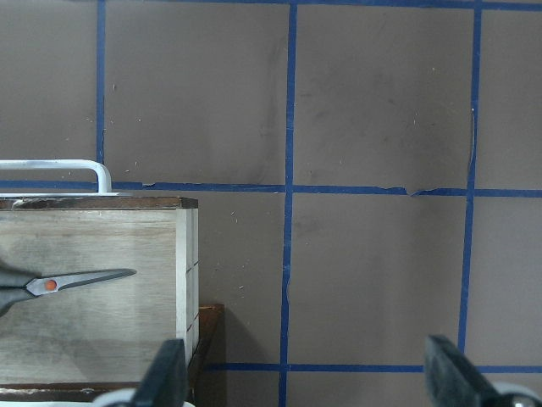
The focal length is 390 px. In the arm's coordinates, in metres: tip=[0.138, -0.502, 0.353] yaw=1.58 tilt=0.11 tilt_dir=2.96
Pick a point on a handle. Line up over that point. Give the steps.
Handle: at (6, 164)
Spot straight below the gripper: (279, 249)
Gap right in the image ≈ -0.253 m
Gap up in the image ≈ 0.099 m
Image right, in the arm's axes = (cos(yaw), sin(yaw)) = (cos(1.58), sin(1.58)) = (-0.009, 1.000)
Image up, in the arm's axes = (-sin(yaw), cos(yaw)) = (-1.000, -0.009)
Move = gap right × image right + gap up × image up = -0.253 × (-0.009, 1.000) + 0.099 × (-1.000, -0.009) = (-0.097, -0.254) m
Goal = tip + move = (0.138, -0.502) + (-0.097, -0.254) = (0.041, -0.756) m
Distance to move = √((-0.097)² + (-0.254)²) = 0.272 m
Lined up to begin with (within 0.02 m)? 0.272 ≥ 0.02, so no
